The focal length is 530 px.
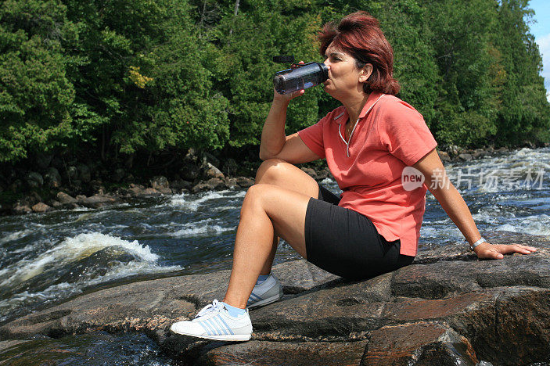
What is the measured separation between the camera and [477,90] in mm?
42815

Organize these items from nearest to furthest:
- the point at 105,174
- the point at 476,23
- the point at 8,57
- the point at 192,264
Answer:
the point at 192,264, the point at 8,57, the point at 105,174, the point at 476,23

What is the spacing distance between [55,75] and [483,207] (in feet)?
44.9

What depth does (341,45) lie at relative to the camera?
307cm

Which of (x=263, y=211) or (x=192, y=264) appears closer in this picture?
(x=263, y=211)

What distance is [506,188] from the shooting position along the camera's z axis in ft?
39.6

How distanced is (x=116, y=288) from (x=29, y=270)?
2819 mm

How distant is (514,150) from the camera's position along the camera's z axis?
44.7m

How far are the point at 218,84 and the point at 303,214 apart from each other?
23875mm

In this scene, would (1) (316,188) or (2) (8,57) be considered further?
(2) (8,57)

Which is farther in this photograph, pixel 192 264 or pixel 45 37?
pixel 45 37

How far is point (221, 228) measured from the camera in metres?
9.82

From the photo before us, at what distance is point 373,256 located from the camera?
2.98 meters

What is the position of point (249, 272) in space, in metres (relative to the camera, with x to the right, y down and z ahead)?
(-0.14, 0.48, 2.88)

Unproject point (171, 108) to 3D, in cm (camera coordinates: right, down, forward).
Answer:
(-409, -296, 2104)

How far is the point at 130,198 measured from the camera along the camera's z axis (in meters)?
18.8

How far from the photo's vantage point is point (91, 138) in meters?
19.5

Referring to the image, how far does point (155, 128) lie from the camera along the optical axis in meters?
20.8

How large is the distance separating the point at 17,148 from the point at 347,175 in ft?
51.6

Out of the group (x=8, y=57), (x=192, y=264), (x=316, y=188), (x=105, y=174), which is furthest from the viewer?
(x=105, y=174)

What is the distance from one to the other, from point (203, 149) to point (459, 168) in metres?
11.5

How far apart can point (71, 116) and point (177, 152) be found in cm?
571

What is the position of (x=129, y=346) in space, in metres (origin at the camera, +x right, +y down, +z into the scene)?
(-0.91, 1.03, 3.33)
